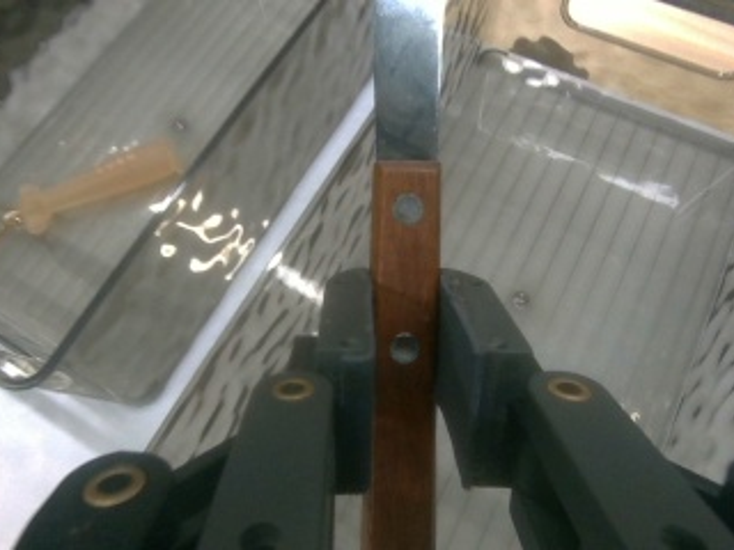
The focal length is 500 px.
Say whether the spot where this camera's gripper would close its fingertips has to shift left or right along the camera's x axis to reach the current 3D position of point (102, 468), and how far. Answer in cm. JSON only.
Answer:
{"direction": "left", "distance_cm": 3.8}

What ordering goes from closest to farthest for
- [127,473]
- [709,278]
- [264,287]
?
1. [127,473]
2. [264,287]
3. [709,278]

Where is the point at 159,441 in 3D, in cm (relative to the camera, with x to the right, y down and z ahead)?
(-5.7, 4.5, 13.4)

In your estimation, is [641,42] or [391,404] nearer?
[391,404]

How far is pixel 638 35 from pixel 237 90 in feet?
0.654

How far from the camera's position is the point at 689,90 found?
23.7cm

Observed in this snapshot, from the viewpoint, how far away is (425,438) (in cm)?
8.9

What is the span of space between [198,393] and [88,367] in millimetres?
46

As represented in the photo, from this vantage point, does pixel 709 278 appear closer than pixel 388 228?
No

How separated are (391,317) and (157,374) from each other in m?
0.154

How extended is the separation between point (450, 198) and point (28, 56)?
0.740 ft

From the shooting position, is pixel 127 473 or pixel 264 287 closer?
pixel 127 473

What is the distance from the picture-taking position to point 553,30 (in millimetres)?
248

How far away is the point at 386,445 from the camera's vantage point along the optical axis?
0.088m

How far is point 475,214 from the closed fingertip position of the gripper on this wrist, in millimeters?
141

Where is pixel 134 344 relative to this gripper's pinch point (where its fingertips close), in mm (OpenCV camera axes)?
(-92, 17, 67)

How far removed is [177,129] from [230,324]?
0.160m

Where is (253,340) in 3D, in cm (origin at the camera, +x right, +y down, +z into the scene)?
(-3.7, 2.1, 16.2)

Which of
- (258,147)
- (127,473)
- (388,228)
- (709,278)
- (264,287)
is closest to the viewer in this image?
(127,473)

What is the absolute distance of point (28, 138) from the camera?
0.869 ft

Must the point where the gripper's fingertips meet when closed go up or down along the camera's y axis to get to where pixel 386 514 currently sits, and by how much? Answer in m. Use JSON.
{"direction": "down", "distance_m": 0.034}

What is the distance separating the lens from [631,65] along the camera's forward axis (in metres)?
0.242

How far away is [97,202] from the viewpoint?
0.247 m

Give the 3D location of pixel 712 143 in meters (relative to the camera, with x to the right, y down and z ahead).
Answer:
(0.170, -0.065, 0.247)

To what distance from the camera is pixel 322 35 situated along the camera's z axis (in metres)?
0.204

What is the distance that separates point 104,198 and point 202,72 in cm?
9.0

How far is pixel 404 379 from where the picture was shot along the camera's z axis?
0.087 m
